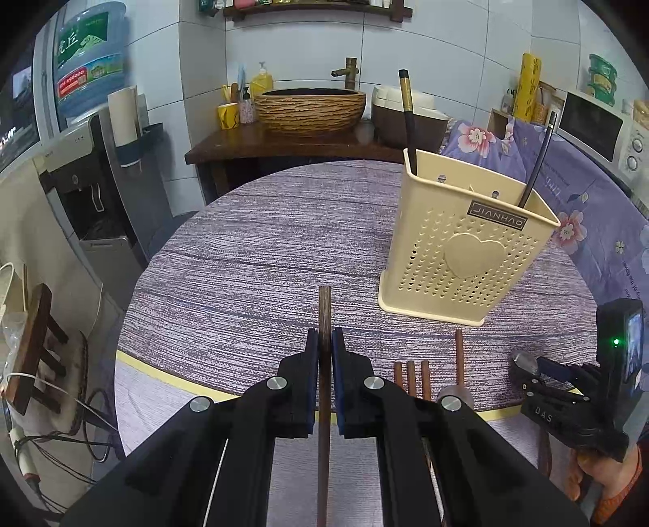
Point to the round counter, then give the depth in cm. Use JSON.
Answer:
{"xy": [252, 251], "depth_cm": 32.1}

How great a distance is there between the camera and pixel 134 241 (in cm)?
65.0

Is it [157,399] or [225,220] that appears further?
[225,220]

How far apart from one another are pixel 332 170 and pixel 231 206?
0.23 metres

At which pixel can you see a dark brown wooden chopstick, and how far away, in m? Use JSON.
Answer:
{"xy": [325, 308], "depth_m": 0.134}

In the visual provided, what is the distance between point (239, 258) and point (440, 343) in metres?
0.26

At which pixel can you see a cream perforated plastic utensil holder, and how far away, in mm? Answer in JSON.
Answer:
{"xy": [467, 251], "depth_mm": 180}

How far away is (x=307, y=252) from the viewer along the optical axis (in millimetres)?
324

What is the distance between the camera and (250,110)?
0.82 metres

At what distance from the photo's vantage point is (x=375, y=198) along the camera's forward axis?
0.43m

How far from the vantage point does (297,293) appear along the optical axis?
0.908 ft

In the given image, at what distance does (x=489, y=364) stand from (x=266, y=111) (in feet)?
2.67

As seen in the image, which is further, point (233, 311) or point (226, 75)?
point (226, 75)

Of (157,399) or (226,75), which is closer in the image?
(157,399)

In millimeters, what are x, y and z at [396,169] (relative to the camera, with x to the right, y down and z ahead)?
(166, -239, 529)

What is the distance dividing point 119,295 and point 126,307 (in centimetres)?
8.8

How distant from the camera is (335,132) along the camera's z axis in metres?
0.70

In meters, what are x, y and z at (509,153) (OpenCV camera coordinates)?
(0.643, -0.415, 0.617)

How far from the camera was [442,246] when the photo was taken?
0.18 m

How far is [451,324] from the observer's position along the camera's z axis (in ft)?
0.82
